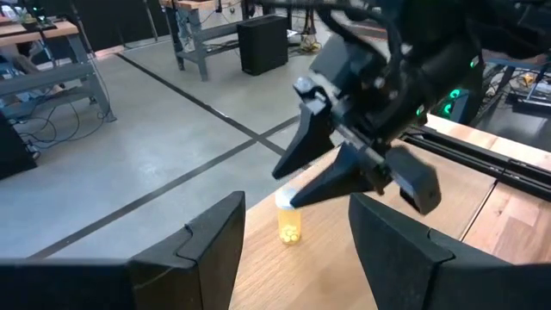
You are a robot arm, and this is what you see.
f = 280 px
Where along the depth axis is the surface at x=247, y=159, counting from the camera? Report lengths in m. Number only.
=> 2.06
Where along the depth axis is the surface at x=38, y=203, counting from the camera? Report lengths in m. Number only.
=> 1.80
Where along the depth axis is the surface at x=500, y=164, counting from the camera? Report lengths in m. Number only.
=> 0.59
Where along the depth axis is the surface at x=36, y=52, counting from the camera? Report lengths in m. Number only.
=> 2.31
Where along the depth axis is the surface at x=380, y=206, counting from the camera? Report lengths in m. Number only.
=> 0.09
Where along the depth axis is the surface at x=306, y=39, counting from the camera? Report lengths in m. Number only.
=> 4.03
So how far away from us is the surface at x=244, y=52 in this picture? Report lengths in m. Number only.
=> 3.30
